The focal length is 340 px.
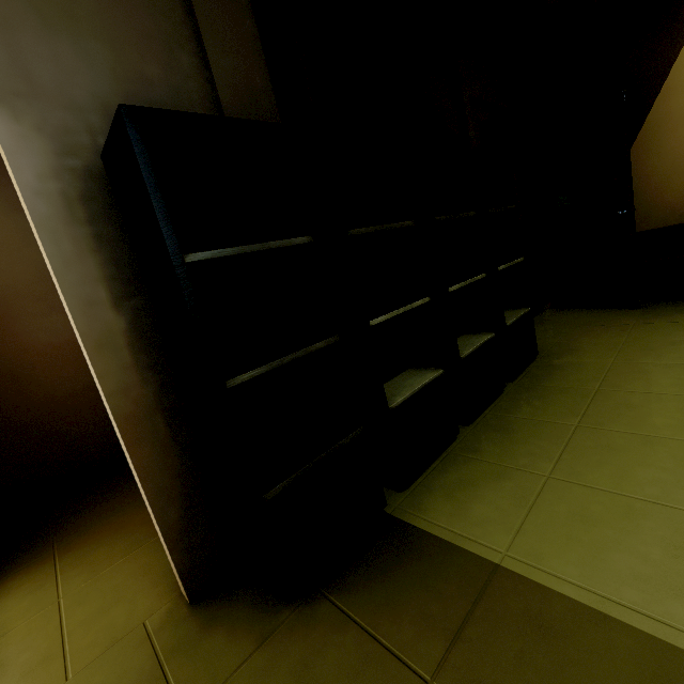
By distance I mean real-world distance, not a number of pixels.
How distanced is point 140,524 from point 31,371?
5.21 feet

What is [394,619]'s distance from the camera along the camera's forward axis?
1.12 meters

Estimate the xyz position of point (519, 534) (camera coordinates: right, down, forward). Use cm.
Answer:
(68, 74, 131)

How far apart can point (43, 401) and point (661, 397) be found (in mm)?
4207

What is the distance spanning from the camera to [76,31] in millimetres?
1154

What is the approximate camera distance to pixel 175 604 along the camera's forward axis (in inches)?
54.7

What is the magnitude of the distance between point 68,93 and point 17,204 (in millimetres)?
2125

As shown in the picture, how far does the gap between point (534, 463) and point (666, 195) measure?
3887 mm

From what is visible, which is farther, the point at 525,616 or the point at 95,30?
the point at 95,30

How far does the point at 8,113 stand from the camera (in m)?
1.04

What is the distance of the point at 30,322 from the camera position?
8.59 ft

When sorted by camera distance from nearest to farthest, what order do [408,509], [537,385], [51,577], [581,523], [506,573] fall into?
[506,573], [581,523], [408,509], [51,577], [537,385]

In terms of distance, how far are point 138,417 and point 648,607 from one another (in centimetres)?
171

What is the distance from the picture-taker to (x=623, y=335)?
2.98 metres

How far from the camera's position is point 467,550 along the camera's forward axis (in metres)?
1.30

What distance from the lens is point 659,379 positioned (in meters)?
2.13

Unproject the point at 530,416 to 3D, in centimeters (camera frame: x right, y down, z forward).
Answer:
(115, 45, 209)

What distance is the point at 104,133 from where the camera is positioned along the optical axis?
1201mm

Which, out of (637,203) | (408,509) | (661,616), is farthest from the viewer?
(637,203)

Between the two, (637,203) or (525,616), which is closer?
(525,616)

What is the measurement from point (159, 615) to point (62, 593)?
0.65m

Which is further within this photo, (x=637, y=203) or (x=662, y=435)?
(x=637, y=203)

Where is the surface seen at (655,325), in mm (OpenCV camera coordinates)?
(2761, -146, 3010)
